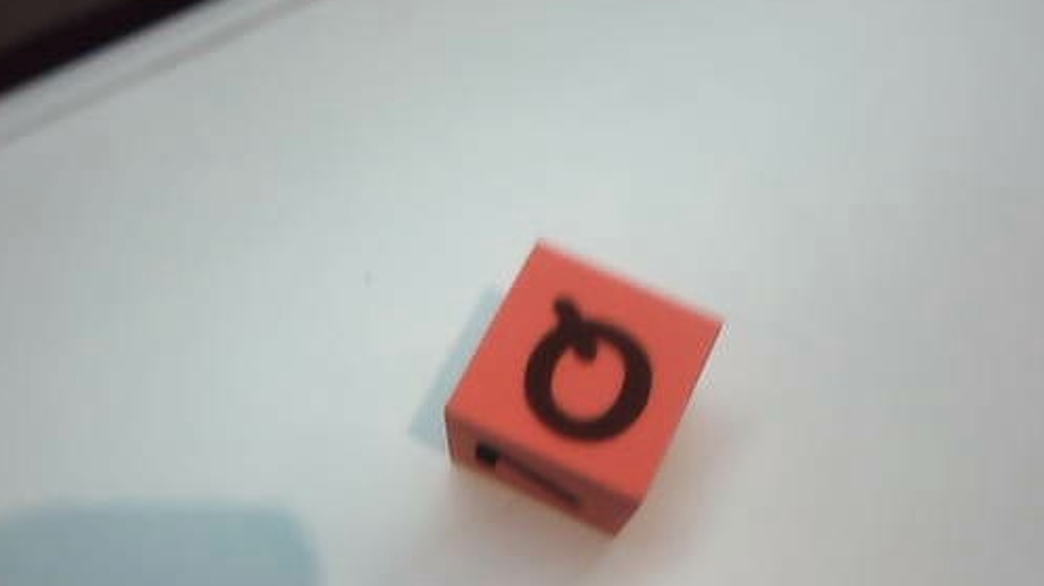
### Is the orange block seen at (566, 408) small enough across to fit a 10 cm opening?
Yes.

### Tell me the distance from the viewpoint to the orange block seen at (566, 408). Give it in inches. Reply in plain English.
Looking through the camera, the orange block seen at (566, 408) is about 8.7 in away.

